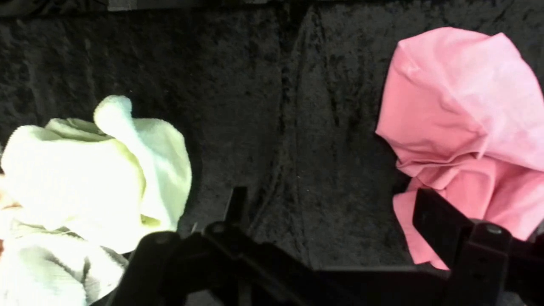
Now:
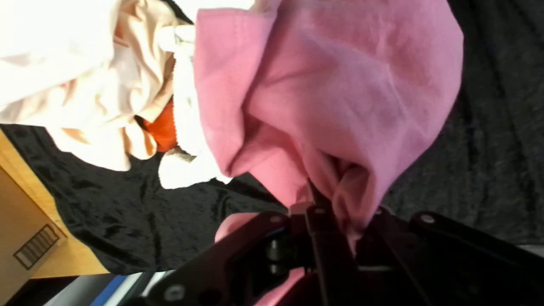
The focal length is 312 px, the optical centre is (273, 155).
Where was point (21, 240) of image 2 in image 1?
out of view
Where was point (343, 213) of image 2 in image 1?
on the gripper
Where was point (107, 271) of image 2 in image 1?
out of view
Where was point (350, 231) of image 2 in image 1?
on the gripper
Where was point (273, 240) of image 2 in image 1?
on the gripper
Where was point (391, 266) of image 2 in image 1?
on the gripper
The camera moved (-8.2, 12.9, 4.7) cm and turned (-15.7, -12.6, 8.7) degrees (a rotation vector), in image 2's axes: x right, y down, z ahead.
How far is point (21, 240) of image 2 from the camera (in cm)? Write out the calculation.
Match in image 1: out of view, so can't triangulate
Depth by eye ≈ 53.6 cm
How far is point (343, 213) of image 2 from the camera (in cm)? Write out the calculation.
Match in image 1: it moves with the camera, so can't triangulate
Depth by eye ≈ 12.6 cm
